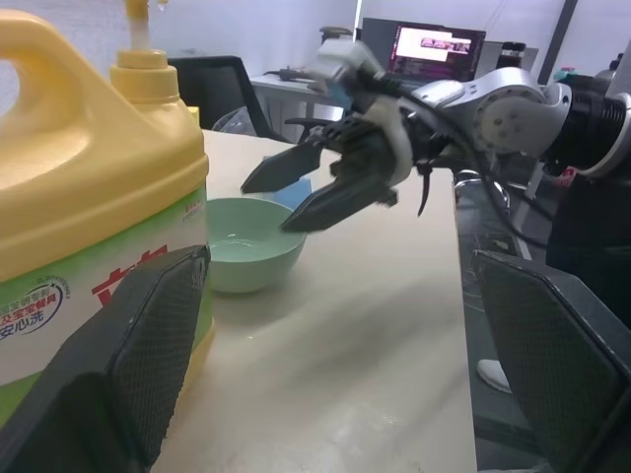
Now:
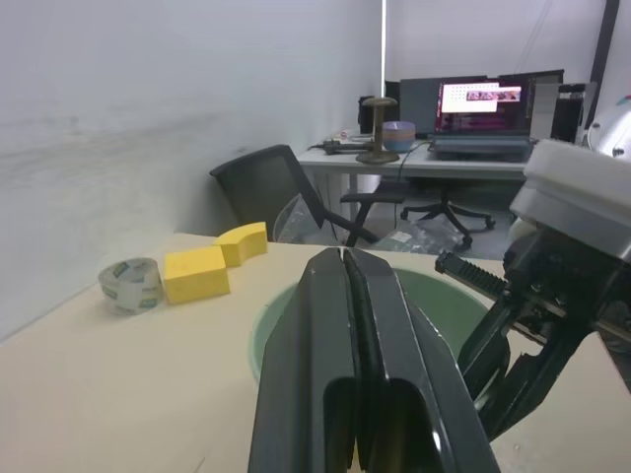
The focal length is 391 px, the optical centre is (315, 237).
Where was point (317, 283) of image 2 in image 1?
on the gripper
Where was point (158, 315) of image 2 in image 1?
hidden
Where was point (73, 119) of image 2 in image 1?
out of view
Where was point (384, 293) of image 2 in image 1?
on the gripper
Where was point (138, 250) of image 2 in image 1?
hidden
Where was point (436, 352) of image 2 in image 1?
on the gripper
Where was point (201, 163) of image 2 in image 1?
hidden
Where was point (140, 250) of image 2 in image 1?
hidden
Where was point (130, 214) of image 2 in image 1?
hidden
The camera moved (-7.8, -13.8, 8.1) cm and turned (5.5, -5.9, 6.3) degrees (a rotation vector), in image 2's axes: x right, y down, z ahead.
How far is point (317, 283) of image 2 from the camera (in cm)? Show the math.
Same point in image 1: it moves with the camera, so can't triangulate
Estimated depth ≈ 7.4 cm
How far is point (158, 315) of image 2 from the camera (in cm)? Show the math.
Same point in image 1: hidden, so can't triangulate
Estimated depth ≈ 56.5 cm
